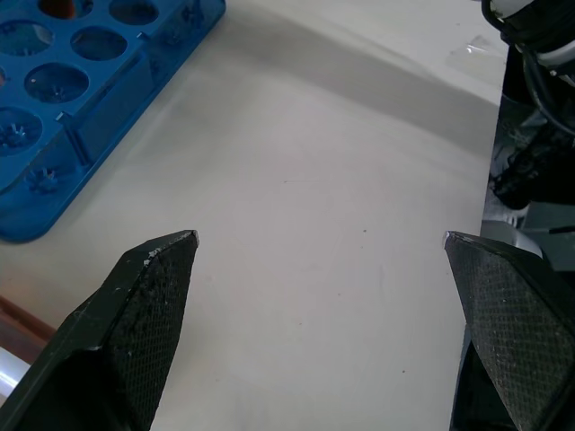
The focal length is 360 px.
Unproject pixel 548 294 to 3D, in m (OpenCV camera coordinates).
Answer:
(0.047, 0.014, 0.063)

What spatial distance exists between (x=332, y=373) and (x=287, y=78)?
8.41 inches

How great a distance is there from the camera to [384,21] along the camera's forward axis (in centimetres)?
34.4

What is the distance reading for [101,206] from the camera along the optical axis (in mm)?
200

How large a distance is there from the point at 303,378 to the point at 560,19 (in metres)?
0.275

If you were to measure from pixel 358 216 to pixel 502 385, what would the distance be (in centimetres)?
16.0

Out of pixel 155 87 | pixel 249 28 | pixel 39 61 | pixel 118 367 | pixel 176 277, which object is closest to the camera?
pixel 118 367

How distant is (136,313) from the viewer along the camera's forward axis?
64 mm

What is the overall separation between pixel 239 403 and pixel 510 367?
0.130m

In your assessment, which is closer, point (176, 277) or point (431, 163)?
point (176, 277)

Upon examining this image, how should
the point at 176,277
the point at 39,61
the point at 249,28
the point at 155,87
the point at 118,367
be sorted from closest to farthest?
1. the point at 118,367
2. the point at 176,277
3. the point at 39,61
4. the point at 155,87
5. the point at 249,28

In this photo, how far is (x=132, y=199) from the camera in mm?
206

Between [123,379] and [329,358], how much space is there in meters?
0.143

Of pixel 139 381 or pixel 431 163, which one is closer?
pixel 139 381

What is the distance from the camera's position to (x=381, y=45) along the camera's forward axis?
32.5 centimetres

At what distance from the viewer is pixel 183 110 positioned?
0.244 metres

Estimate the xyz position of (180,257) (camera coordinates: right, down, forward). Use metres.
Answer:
(-0.026, 0.010, 0.087)

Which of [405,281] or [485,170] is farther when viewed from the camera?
[485,170]

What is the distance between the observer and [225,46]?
11.08 inches

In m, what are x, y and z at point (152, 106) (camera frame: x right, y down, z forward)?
(-0.092, -0.075, 0.240)

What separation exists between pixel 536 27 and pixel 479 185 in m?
0.111

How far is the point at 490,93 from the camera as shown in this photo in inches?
12.88

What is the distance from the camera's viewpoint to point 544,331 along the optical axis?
0.202 ft
